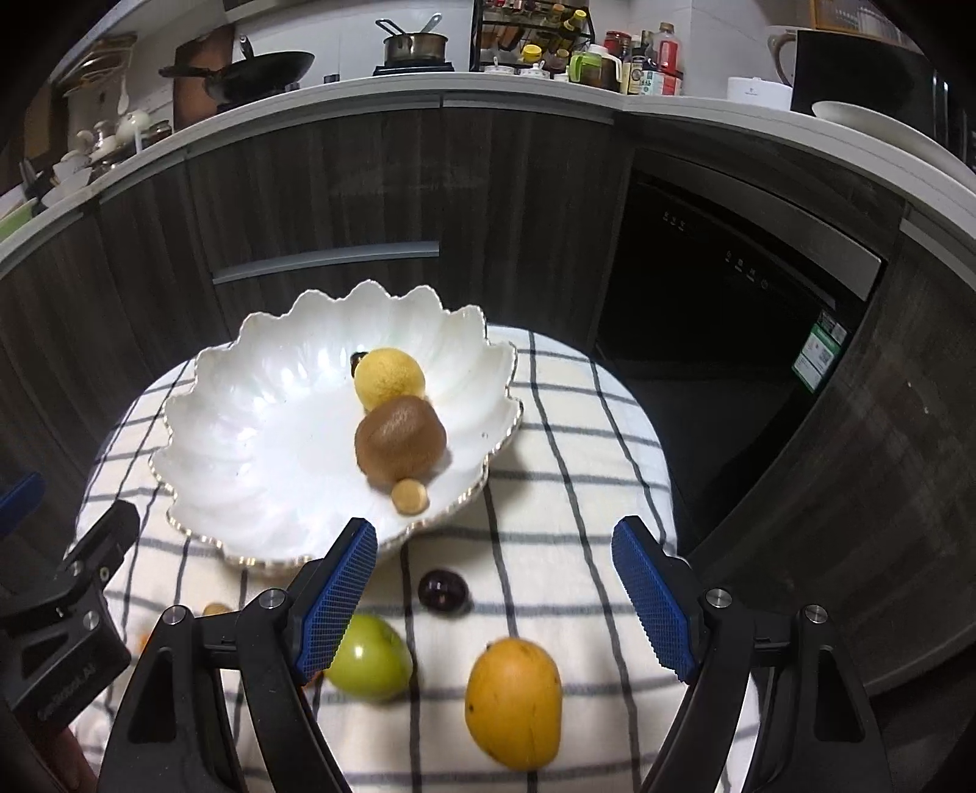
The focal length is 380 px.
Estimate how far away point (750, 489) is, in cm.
43.2
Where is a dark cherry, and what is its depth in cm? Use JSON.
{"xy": [442, 590], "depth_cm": 19.6}
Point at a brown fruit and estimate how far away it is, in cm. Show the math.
Location: (401, 438)
Edge pixels: (357, 464), (439, 419)
Size in pixels = √((439 − 357)² + (464 − 419)²) = 94 px
Real size ≈ 6.3 cm
Distance from the camera = focal length × real size / size in pixels = 380 × 6.3 / 94 = 25.5 cm
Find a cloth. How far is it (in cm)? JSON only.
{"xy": [584, 463], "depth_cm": 29.3}
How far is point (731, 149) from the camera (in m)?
0.35
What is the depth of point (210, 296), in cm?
72.8
